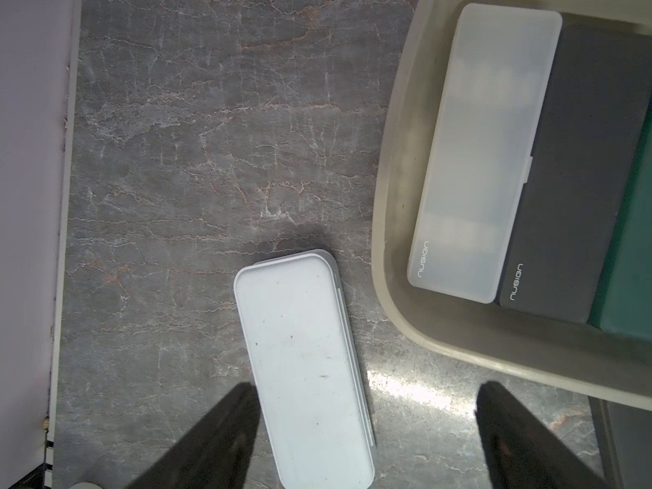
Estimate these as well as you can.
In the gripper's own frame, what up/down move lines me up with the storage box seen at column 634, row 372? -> 3.0 in down
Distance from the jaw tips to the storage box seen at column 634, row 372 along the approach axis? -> 2.8 in
